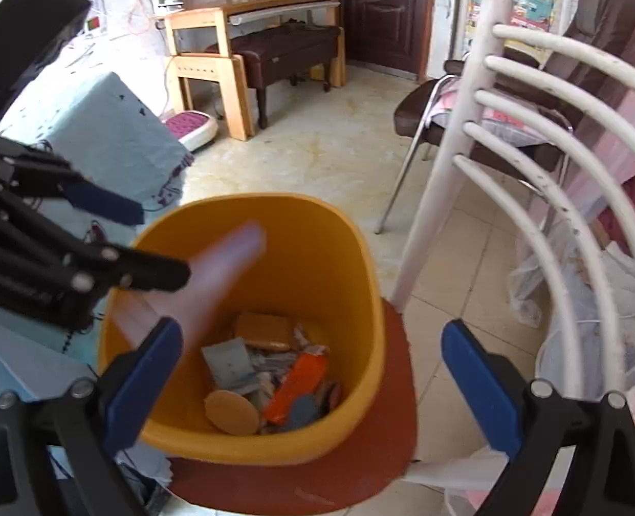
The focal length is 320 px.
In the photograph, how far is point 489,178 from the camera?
245mm

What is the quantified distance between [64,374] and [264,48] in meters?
1.606

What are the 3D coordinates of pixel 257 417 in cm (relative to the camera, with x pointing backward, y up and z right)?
(-32.2, -18.2, -6.7)

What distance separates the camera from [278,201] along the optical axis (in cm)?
28.9

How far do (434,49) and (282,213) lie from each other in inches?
94.87

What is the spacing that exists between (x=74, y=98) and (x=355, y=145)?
4.642 ft

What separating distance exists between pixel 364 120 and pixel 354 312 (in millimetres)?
1676

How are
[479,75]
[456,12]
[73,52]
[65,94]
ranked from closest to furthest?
1. [479,75]
2. [65,94]
3. [73,52]
4. [456,12]

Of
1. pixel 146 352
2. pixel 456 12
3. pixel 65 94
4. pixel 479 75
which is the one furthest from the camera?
pixel 456 12

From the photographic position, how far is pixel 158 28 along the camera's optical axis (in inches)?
51.91

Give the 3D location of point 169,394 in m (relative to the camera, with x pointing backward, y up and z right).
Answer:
(-0.274, -0.141, -0.149)

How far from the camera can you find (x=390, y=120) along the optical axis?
171.6cm

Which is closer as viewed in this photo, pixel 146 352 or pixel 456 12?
pixel 146 352

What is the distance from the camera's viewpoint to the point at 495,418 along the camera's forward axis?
0.227ft

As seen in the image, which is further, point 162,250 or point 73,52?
point 73,52

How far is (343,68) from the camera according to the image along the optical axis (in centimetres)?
197.9

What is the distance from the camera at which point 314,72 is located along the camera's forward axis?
2049 mm

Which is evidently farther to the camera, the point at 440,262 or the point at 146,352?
the point at 440,262

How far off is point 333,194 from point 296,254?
98.4 cm

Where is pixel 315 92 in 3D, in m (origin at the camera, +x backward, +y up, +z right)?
(-1.977, 1.144, -0.010)

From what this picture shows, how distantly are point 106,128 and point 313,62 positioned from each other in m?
1.697

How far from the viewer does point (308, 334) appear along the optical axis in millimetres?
423

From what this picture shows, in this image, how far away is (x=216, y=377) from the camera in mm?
351
